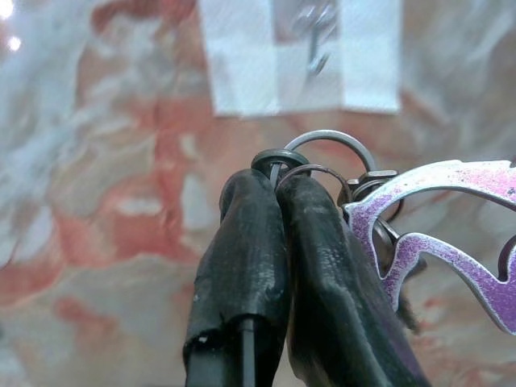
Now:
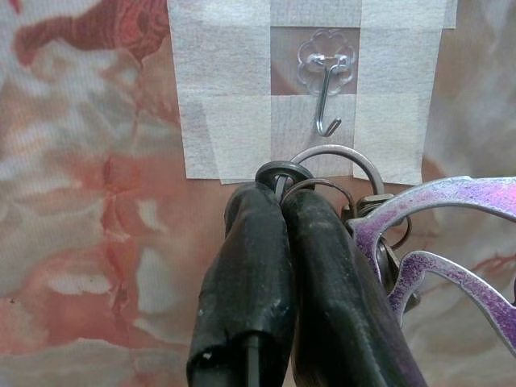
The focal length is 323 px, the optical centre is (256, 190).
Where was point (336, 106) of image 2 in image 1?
[324, 49]
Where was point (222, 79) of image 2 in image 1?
[237, 35]
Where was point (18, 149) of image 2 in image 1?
[94, 98]
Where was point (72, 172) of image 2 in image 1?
[131, 114]
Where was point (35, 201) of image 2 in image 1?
[105, 138]
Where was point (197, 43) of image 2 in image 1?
[217, 8]
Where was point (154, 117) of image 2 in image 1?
[189, 68]
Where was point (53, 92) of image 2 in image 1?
[117, 53]
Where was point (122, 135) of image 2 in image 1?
[166, 84]
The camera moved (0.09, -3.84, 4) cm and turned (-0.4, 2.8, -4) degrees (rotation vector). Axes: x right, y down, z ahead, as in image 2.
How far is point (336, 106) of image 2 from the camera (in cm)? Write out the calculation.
In image 1: (324, 49)
Lens distortion: small
With the camera's turn undone = (324, 49) rotated by (0.4, -2.8, 4) degrees = (318, 52)
Parallax in y = 52 - 106 = -54 px
Pixels from centre = 52 - 190 = -138 px
Depth = (focal length * move down - pixels from centre * move ahead) / parallax = (323 * (-3.84) - (-138) * 4) / (-54) = (-1240.32 - (-552)) / (-54) = -688.32 / (-54) = 12.7 cm
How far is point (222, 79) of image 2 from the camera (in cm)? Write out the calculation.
In image 1: (237, 35)
Lens distortion: small
With the camera's turn undone = (237, 35) rotated by (0.4, -2.8, 4) degrees = (232, 30)
Parallax in y = 30 - 79 = -49 px
Pixels from centre = 30 - 190 = -160 px
Depth = (focal length * move down - pixels from centre * move ahead) / parallax = (323 * (-3.84) - (-160) * 4) / (-49) = (-1240.32 - (-640)) / (-49) = -600.32 / (-49) = 12.3 cm
